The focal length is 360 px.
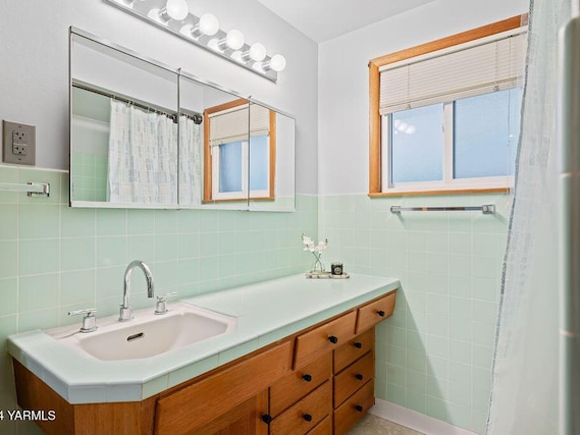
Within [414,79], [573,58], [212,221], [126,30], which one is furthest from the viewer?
[414,79]

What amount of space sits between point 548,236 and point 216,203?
1478mm

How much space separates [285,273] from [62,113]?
148 centimetres

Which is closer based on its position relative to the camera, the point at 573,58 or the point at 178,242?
the point at 573,58

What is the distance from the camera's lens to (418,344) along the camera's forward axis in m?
2.15

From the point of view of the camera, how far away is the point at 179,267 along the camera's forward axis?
1.68 metres

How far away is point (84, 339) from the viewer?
1.20 metres

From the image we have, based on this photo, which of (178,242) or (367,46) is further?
(367,46)

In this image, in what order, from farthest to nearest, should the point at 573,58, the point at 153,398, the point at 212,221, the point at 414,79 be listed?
1. the point at 414,79
2. the point at 212,221
3. the point at 153,398
4. the point at 573,58

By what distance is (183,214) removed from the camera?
1.70 m

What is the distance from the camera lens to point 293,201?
7.70 feet

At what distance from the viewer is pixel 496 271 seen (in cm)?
188

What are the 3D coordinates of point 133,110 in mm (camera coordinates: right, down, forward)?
(-668, -455, 1514)

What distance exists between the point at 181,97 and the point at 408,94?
4.43ft

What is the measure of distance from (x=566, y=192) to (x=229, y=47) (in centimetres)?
188

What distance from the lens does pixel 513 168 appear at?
3.57 feet

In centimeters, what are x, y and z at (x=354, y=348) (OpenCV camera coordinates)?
(37, 75, 203)

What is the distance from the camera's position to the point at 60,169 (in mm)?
1290

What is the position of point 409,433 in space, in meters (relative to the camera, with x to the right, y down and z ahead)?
(0.70, 1.28, 2.10)

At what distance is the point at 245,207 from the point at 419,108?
1.24 metres

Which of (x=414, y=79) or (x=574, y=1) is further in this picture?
(x=414, y=79)

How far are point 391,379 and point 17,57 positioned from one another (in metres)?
2.44

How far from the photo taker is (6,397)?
1161 mm
